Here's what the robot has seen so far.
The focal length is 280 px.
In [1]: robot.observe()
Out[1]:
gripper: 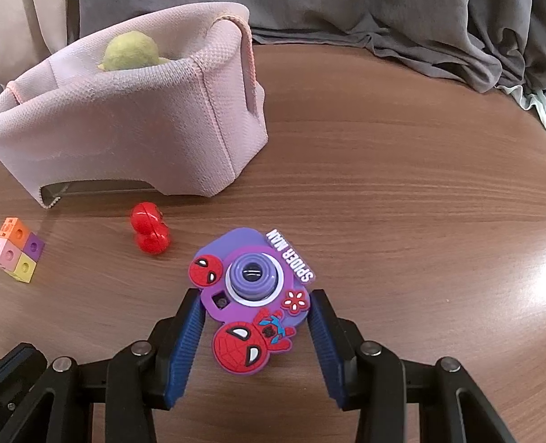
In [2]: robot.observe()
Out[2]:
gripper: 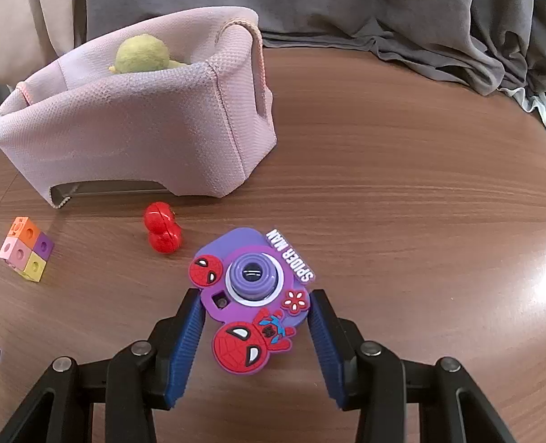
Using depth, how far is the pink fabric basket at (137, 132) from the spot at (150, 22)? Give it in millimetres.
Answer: 150
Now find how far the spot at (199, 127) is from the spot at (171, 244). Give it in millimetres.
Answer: 75
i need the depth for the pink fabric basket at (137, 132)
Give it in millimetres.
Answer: 139
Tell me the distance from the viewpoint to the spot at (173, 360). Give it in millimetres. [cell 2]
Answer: 72
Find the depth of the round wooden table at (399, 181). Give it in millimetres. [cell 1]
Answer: 201
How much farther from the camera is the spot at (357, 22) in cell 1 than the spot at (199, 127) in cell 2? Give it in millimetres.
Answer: 224
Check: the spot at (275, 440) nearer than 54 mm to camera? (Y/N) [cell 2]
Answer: N
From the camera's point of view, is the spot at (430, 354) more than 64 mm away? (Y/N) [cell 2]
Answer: Y
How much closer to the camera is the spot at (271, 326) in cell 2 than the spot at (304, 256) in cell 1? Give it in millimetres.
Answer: 63
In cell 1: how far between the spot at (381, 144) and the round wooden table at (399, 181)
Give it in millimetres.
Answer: 46
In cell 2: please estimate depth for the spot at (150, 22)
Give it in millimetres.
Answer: 190
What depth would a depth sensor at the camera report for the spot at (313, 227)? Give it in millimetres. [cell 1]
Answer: 180
